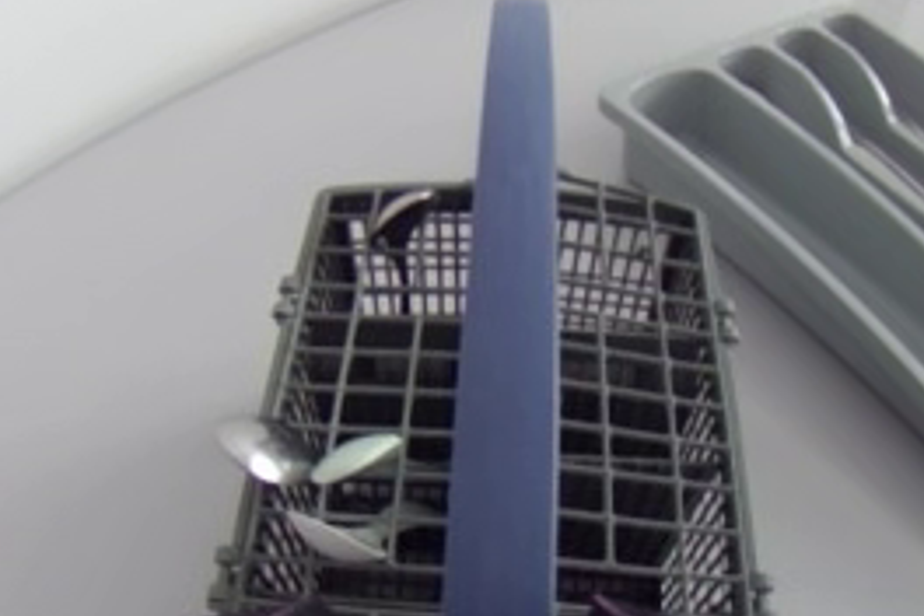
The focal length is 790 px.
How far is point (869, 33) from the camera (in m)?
0.517
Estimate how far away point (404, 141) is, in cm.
49.0
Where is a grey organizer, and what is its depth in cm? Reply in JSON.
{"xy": [904, 222], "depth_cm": 39.4}
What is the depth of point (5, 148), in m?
0.459
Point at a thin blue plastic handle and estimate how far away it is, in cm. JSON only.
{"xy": [498, 589], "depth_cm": 13.1}
